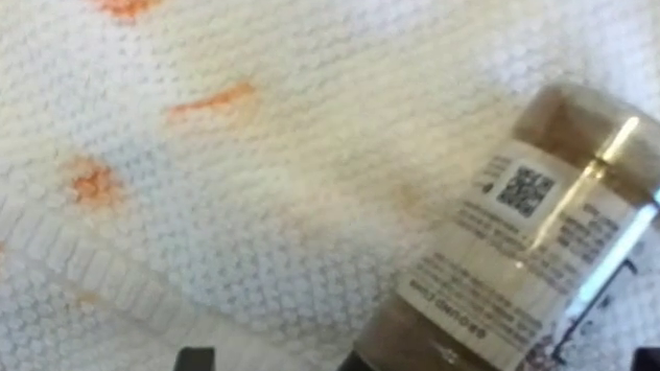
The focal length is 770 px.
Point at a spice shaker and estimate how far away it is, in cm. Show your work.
Location: (589, 180)
Edge pixels: (433, 236), (574, 345)
Size in the image = sqrt((574 - 433)^2 + (345 - 236)^2) = 178 px
True size: about 4.1 cm
Distance from the camera = focal length * true size / size in the image = 770 * 4.1 / 178 = 17.7 cm
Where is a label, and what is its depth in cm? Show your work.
Location: (519, 269)
Edge pixels: (464, 345), (594, 174)
Size in the image = sqrt((594 - 464)^2 + (345 - 174)^2) = 215 px
True size: about 4.7 cm
Distance from the camera = focal length * true size / size in the image = 770 * 4.7 / 215 = 16.8 cm
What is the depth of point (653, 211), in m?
0.171
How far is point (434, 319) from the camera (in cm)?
17.7
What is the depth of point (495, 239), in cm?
17.4
